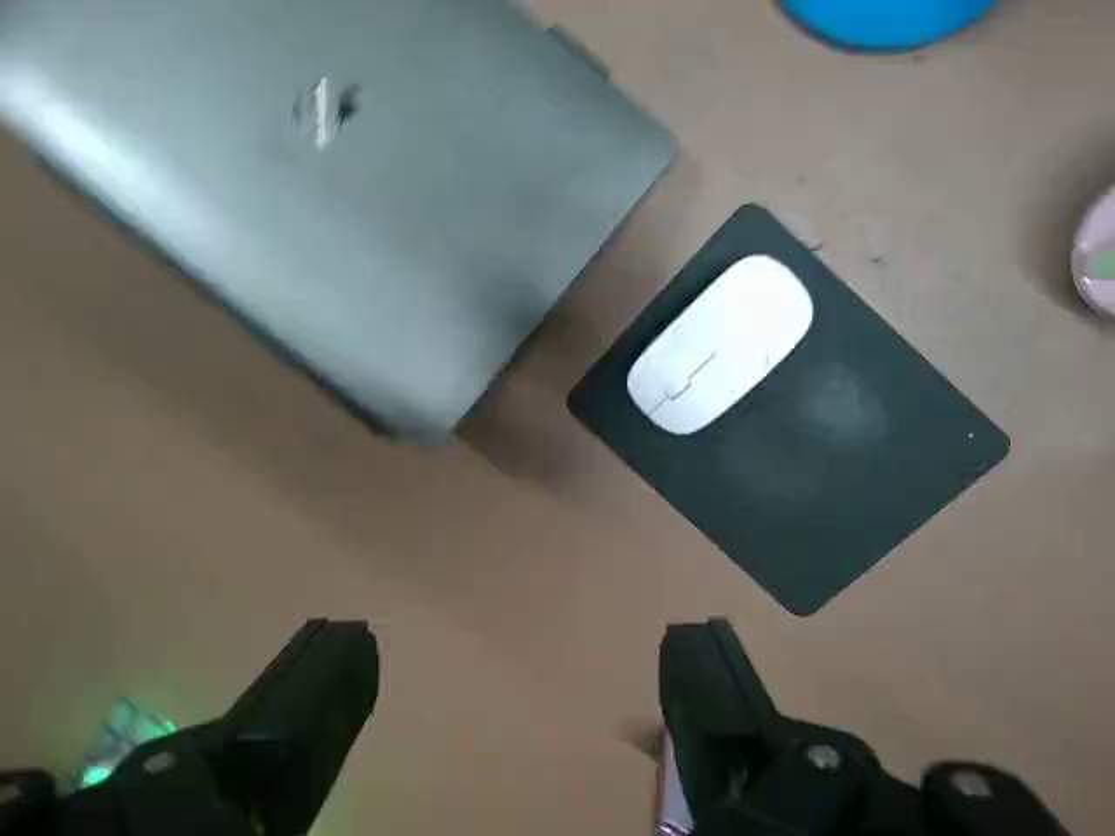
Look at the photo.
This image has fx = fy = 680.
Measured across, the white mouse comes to 6cm.
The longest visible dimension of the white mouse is 11cm.
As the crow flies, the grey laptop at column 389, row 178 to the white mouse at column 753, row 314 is 20cm.
